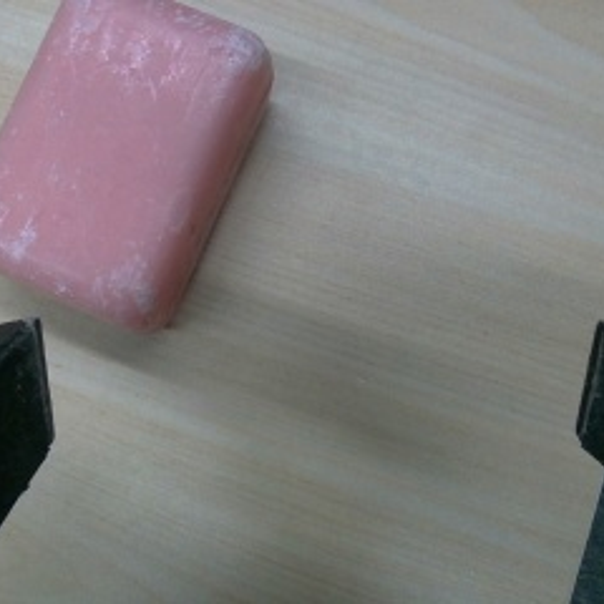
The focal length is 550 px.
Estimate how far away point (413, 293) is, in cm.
14.7
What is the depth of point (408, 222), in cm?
14.9
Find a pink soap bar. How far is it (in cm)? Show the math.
Location: (101, 184)
Edge pixels: (16, 102), (224, 197)
Apparent size = √((224 − 16)² + (197 − 102)²) = 229 px
True size ≈ 5.3 cm
Distance = focal length × true size / apparent size = 550 × 5.3 / 229 = 12.7 cm
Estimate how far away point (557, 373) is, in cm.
14.3
